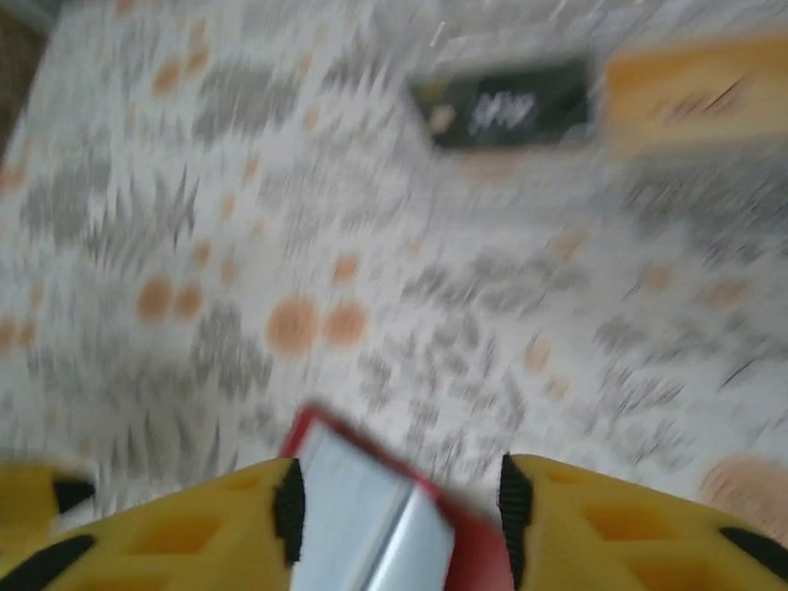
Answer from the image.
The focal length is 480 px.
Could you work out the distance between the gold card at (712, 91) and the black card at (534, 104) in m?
0.072

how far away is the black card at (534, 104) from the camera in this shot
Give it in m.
0.229

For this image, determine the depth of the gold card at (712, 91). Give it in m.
0.195

